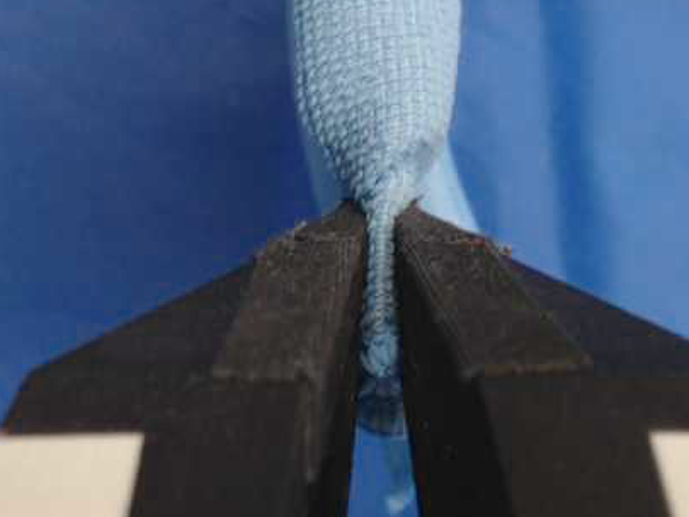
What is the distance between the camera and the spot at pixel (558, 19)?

about 0.32 m

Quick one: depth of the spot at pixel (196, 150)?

about 0.31 m

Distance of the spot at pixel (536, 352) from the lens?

about 0.09 m

